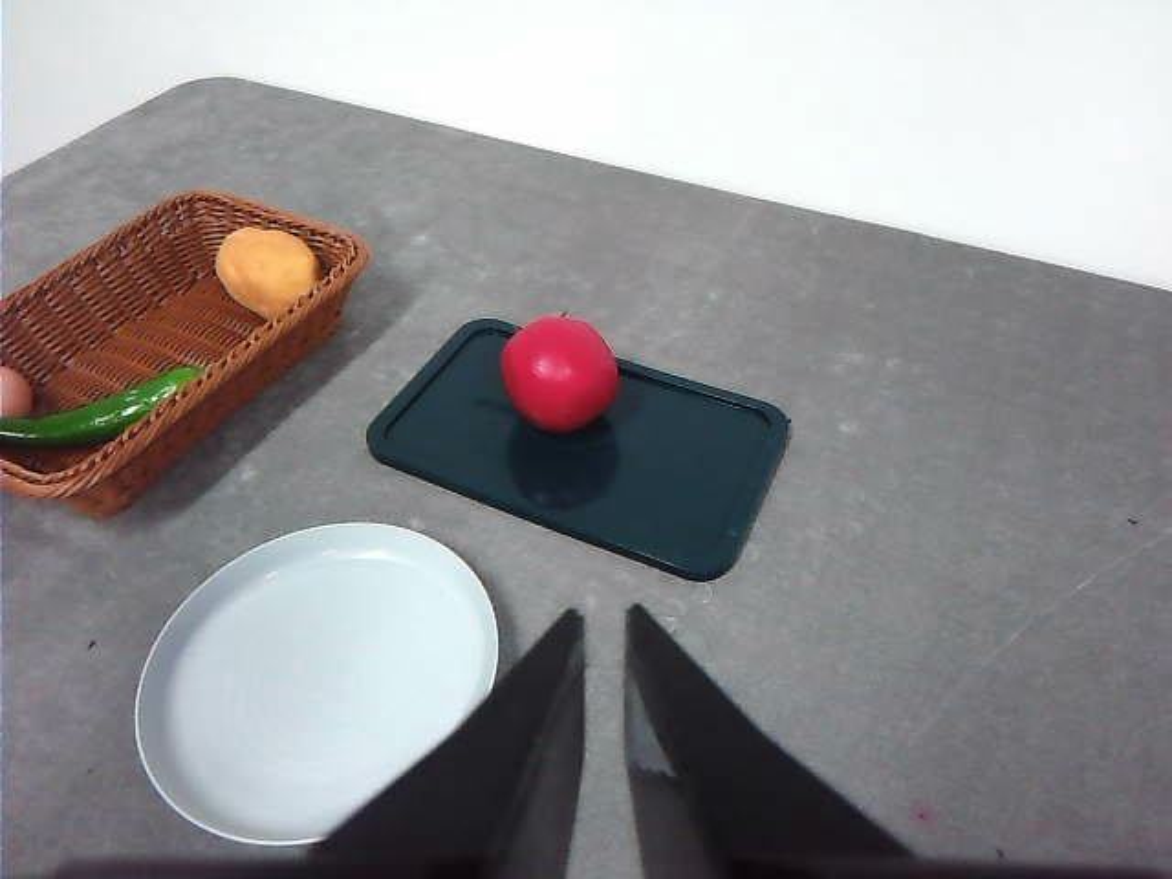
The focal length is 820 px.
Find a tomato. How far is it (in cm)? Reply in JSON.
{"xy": [559, 372], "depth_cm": 52.8}
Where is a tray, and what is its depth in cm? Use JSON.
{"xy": [678, 480], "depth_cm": 54.7}
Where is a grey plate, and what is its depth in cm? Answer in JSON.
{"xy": [315, 680], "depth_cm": 44.5}
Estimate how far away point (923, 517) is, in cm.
53.5
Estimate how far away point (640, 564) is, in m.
0.506
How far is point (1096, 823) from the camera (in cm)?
40.5
